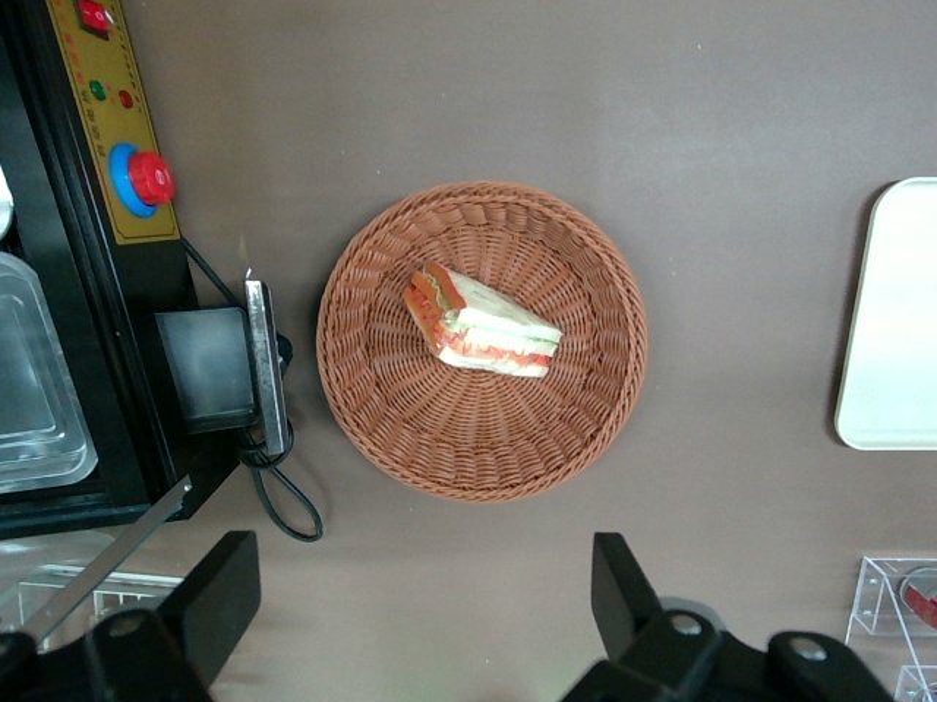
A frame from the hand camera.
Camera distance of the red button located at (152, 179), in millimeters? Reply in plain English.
The z-distance from the camera to the red button located at (152, 179) is 459 millimeters.
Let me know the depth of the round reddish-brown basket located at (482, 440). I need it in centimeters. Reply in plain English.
The round reddish-brown basket located at (482, 440) sits 57.1 centimeters from the camera.
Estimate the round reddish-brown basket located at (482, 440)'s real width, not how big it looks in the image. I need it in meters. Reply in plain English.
The round reddish-brown basket located at (482, 440) is roughly 0.293 meters across.
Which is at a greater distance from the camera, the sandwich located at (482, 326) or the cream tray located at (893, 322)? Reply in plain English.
Ranking the sandwich located at (482, 326) and the cream tray located at (893, 322) by depth, the farther comes out as the cream tray.
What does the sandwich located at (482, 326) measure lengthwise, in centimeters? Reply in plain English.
The actual length of the sandwich located at (482, 326) is close to 14.7 centimeters.
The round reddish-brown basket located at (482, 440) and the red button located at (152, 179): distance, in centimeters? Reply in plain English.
The red button located at (152, 179) lies at a distance from the round reddish-brown basket located at (482, 440) of about 37.1 centimeters.
